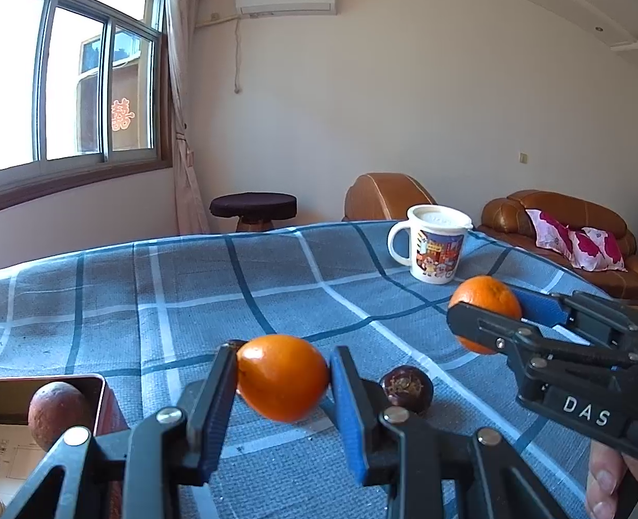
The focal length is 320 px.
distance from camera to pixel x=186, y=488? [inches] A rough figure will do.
5 inches

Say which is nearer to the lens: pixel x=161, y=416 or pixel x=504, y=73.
pixel x=161, y=416

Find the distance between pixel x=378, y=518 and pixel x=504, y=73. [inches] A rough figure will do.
123 inches

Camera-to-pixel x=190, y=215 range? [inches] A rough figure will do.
89 inches

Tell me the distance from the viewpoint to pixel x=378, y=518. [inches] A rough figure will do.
5 inches

